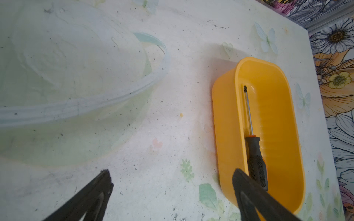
How far do I need to slide sideways to line up with the bin at (226,115)?
Answer: The arm's lateral step to align the jaws with the bin at (226,115) is 88 millimetres to the right.
Must the end effector translate rightward to align with the screwdriver at (256,158)? Answer yes or no.
Answer: yes
How far should I advance the hand so its fingertips are level with the bin at (226,115)?
Answer: Ignoring sideways offset, the bin at (226,115) is ahead of the fingertips along the gripper's axis by 111 millimetres.
Give the along-axis distance from the fingertip plane to the screwdriver at (256,158).
Answer: The axial distance from the jaws to the screwdriver at (256,158) is 111 millimetres.
